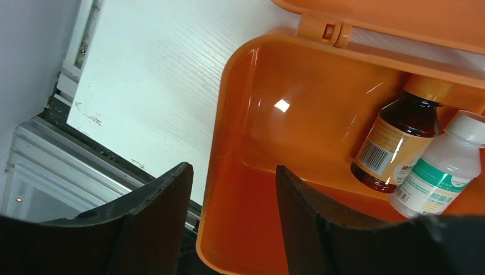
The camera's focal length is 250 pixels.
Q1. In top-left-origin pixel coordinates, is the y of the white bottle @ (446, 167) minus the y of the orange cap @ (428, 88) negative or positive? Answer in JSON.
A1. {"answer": "positive"}

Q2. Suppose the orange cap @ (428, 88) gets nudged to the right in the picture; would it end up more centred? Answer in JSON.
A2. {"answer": "no"}

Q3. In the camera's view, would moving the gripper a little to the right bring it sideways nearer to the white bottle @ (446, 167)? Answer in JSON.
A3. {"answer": "yes"}

